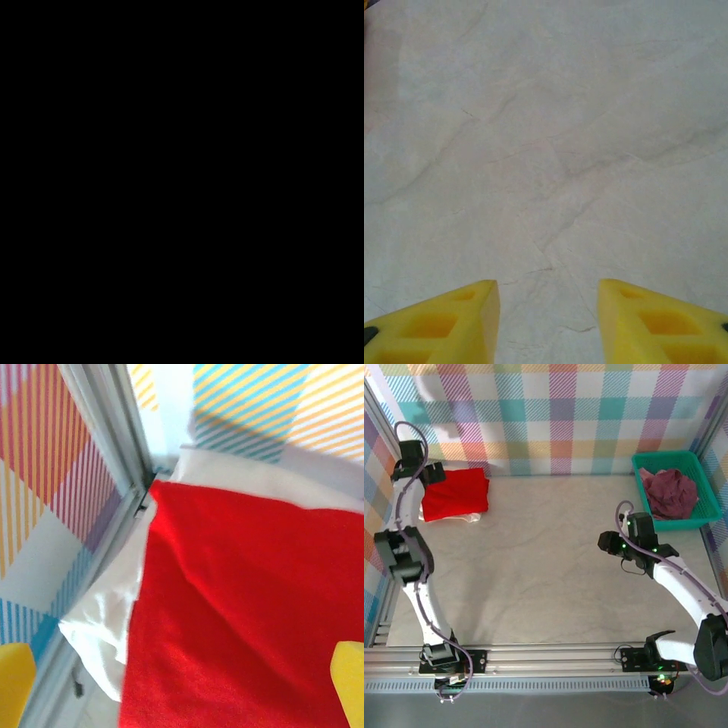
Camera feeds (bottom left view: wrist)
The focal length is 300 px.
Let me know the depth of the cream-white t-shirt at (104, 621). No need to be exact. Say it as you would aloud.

twenty-five centimetres

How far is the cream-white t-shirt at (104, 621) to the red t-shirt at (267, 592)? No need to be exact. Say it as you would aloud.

fourteen centimetres

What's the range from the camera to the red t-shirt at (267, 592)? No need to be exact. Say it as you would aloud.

twenty-two centimetres

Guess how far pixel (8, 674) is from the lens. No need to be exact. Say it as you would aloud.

eight centimetres

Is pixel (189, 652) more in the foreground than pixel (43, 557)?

yep

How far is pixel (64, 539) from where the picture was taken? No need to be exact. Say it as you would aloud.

thirty-one centimetres

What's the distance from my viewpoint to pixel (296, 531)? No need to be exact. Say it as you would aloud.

twenty-four centimetres

